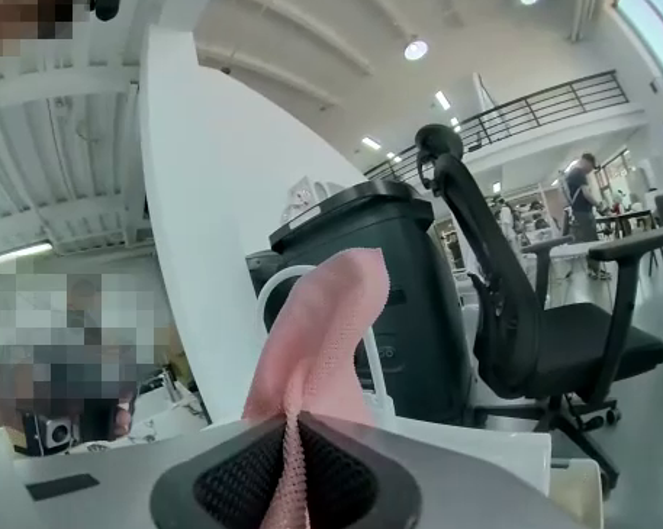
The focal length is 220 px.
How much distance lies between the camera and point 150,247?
3.00 metres

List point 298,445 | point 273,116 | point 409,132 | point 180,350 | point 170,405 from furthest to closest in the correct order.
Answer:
point 409,132 → point 273,116 → point 180,350 → point 170,405 → point 298,445

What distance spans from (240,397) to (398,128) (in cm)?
631.0

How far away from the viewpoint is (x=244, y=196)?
1786 mm

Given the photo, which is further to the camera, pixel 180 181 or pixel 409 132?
pixel 409 132

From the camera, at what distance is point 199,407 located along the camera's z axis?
629 millimetres

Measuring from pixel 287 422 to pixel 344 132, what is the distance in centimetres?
641.4

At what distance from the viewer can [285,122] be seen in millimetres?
2652

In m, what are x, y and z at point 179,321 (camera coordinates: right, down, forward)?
(-0.496, 0.172, 0.594)

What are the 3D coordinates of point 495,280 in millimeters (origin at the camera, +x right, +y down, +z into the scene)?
(490, 29, 597)

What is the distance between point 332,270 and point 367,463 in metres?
0.11

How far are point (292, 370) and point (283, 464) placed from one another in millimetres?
50

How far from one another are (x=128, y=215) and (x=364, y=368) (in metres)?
3.19

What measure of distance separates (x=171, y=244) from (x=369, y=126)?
6.18 m

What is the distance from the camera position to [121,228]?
2.40m

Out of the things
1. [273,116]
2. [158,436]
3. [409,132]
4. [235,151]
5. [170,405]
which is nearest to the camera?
[158,436]

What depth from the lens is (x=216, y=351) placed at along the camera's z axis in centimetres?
54.2

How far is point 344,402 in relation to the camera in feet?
0.36

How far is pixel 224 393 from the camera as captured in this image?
0.52 meters

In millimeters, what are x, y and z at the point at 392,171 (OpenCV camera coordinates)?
(1635, -2476, 5812)

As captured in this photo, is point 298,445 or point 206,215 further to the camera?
point 206,215

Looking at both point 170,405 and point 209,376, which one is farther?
point 170,405

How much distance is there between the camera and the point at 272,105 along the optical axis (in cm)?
260.1
